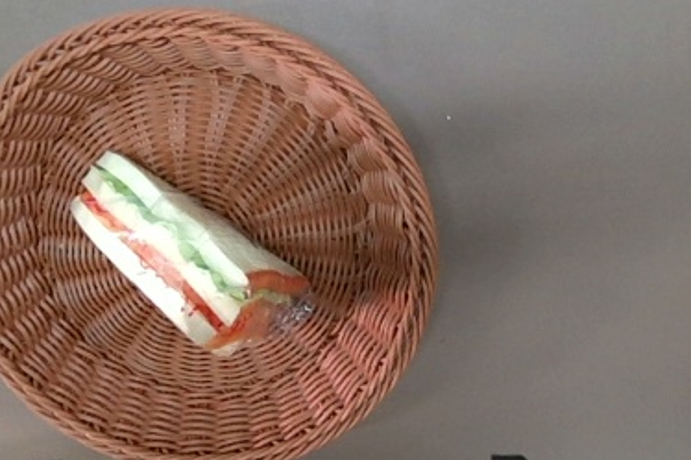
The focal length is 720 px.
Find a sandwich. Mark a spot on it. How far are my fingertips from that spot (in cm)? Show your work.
Where the fingertips would meet: pixel (273, 436), depth ≈ 16.3 cm
Sandwich: pixel (183, 255), depth ≈ 38.2 cm
Ahead = object depth - fingertip depth = 38.2 - 16.3 = 21.9 cm
Right of the fingertips ≈ -6.4 cm
Down from the fingertips ≈ -2.6 cm
Total distance = sqrt(ahead^2 + right^2 + down^2) = sqrt(21.9^2 + (-6.4)^2 + (-2.6)^2) = 23.0 cm
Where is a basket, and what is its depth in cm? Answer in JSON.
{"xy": [26, 363], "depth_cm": 46.4}
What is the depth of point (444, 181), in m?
0.472
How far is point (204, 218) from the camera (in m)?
0.408
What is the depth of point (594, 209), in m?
0.474
